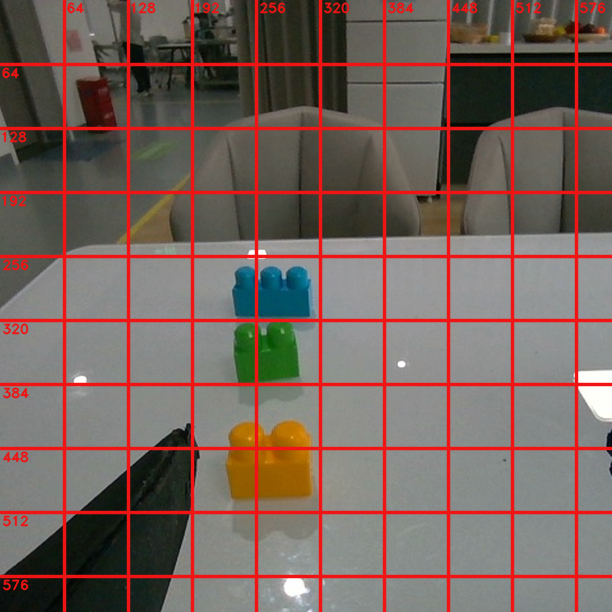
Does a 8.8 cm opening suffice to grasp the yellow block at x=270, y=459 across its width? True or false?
true
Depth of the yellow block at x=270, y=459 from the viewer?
The yellow block at x=270, y=459 appears at a camera distance of 37.8 cm.
